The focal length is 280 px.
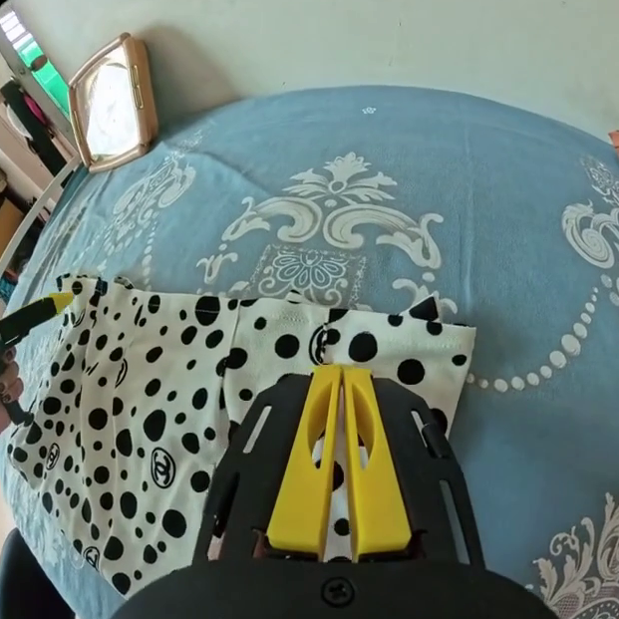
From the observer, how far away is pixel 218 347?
26.6 cm

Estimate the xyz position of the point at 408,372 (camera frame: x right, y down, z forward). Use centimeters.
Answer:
(7.5, 4.6, 19.9)

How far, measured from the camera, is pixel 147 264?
0.407m

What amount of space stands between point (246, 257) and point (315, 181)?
143 mm

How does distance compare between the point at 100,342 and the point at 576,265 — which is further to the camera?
the point at 100,342

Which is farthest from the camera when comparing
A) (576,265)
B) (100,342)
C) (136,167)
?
(136,167)

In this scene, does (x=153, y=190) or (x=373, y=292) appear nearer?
(x=373, y=292)

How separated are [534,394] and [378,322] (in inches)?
5.94

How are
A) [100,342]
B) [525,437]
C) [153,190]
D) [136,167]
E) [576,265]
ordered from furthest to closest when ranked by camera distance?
1. [136,167]
2. [153,190]
3. [100,342]
4. [576,265]
5. [525,437]

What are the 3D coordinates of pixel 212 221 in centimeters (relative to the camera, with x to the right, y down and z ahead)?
(-14.1, -13.2, 40.0)

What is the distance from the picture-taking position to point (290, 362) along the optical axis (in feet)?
0.779

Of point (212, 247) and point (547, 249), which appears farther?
point (212, 247)

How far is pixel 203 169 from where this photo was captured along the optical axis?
49.3 centimetres

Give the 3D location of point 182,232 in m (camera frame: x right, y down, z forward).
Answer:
(-0.194, -0.124, 0.413)

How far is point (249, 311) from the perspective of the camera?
0.268 meters

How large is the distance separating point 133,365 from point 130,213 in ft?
1.278

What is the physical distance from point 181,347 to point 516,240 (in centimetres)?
38.6

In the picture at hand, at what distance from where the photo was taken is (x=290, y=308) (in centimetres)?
25.3

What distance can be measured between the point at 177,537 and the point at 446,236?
16.31 inches

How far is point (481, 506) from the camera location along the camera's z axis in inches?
5.85

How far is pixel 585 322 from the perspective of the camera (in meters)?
0.192

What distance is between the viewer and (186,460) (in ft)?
0.755

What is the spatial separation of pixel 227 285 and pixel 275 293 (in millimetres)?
67
